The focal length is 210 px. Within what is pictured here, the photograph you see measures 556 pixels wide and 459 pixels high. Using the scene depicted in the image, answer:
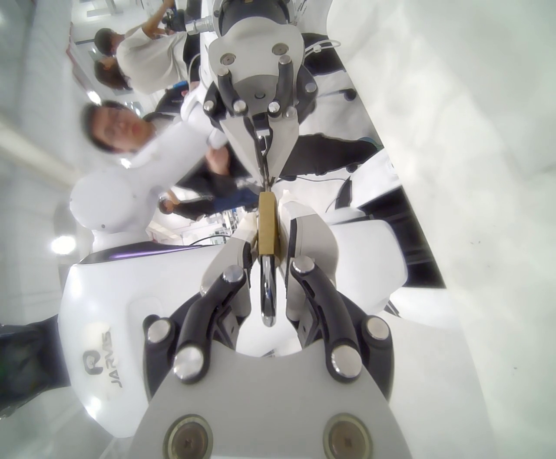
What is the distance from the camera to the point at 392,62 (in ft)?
0.898

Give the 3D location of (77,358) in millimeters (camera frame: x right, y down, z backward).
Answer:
(-264, 179, -250)

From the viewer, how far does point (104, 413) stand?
25.0 cm

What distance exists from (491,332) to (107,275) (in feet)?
1.694

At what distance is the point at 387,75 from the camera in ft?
0.943

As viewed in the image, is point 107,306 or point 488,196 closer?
point 488,196

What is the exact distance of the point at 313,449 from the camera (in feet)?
0.145

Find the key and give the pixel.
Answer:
[265, 184]

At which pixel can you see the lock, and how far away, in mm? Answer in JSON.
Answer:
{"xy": [267, 217], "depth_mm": 106}

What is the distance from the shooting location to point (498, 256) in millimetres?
215

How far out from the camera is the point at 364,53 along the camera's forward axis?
312 mm

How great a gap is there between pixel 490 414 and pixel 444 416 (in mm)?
1357

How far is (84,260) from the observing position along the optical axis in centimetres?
31.9

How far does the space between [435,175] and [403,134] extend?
0.075 meters

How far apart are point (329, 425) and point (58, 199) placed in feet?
18.198

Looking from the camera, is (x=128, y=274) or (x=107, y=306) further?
(x=128, y=274)

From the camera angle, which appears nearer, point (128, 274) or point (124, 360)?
point (124, 360)

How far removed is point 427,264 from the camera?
2.041 ft

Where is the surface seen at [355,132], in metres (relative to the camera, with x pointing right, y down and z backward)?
(0.433, -0.497, -1.149)
